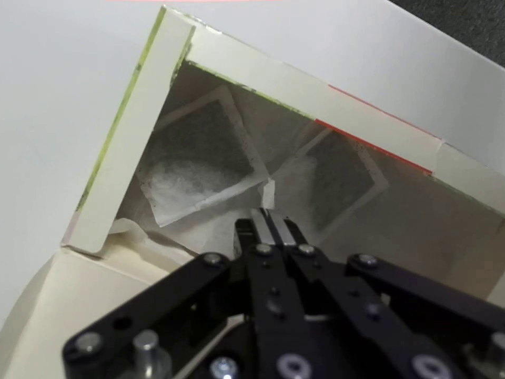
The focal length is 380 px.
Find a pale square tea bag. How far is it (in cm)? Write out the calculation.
Location: (201, 165)
Endpoints: (140, 183), (246, 132)
Apparent span = sqrt((246 - 140)**2 + (183 - 132)**2) = 118 px
Real span ~ 7.6 cm
Depth = focal length * real span / apparent span = 380 * 7.6 / 118 = 24.5 cm
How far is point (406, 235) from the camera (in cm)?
27.7
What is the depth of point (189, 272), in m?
0.115
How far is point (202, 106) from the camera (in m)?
0.241
